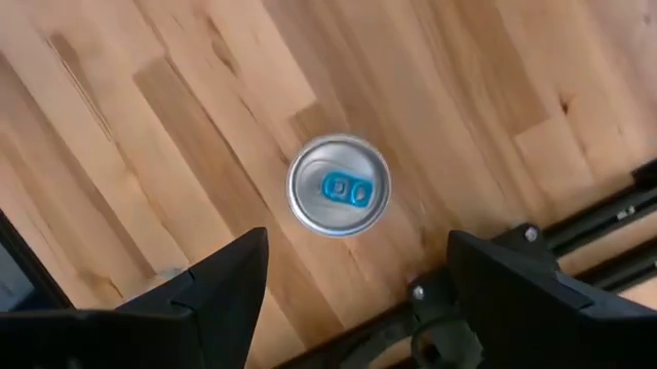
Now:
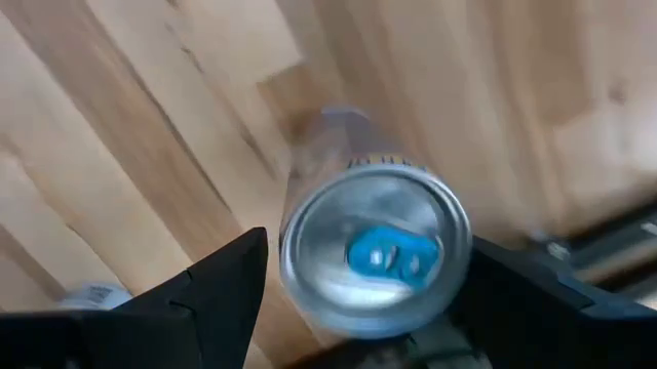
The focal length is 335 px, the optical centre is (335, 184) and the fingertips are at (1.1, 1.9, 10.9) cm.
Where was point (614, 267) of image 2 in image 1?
[594, 253]
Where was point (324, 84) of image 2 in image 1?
[334, 116]
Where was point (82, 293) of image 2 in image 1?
[167, 273]
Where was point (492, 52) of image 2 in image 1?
[455, 83]
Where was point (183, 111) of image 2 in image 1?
[239, 141]
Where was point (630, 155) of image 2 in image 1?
[590, 155]
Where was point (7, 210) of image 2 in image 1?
[126, 212]
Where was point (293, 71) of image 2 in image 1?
[311, 108]
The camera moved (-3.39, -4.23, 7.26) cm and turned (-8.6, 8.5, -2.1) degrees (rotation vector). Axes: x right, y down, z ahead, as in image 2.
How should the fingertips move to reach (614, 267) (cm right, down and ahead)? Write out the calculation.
Same point in image 1: (594, 253)
Lens distortion: small
With the camera's turn undone = (594, 253) rotated by (8.6, -8.5, 2.1) degrees = (517, 205)
Parallax in x = 517 - 614 = -97 px
Pixels from centre = 517 - 335 = 182 px
Depth = (focal length · move right - pixels from centre · move ahead) / parallax = (335 · (-3.39) - 182 · 7.26) / (-97) = (-1135.65 - 1321.32) / (-97) = -2456.97 / (-97) = 25.3 cm
Right of the camera ≈ 21.4 cm
Down from the camera ≈ 6.4 cm
From the fingertips = (right, down, depth) - fingertips = (21.4, 6.4, 25.3) - (1.1, 1.9, 10.9) = (20.3, 4.5, 14.4) cm
Is that point where the fingertips would close? no
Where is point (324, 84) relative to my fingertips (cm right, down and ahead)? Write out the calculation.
Same point in image 1: (334, 116)
Lens distortion: small
With the camera's turn undone = (334, 116) rotated by (8.6, -8.5, 2.1) degrees = (286, 59)
Parallax in x = 286 - 324 = -38 px
Pixels from centre = 286 - 335 = -49 px
Depth = (focal length · move right - pixels from centre · move ahead) / parallax = (335 · (-3.39) - (-49) · 7.26) / (-38) = (-1135.65 - (-355.74)) / (-38) = -779.91 / (-38) = 20.5 cm
Right of the camera = (x - centre x) · depth / focal length = (324 - 335) · 20.5 / 335 = -0.7 cm
Down from the camera = (y - centre y) · depth / focal length = (84 - 184) · 20.5 / 335 = -6.1 cm
From the fingertips = (right, down, depth) - fingertips = (-0.7, -6.1, 20.5) - (1.1, 1.9, 10.9) = (-1.8, -8.0, 9.6) cm
Is that point where the fingertips would close? no
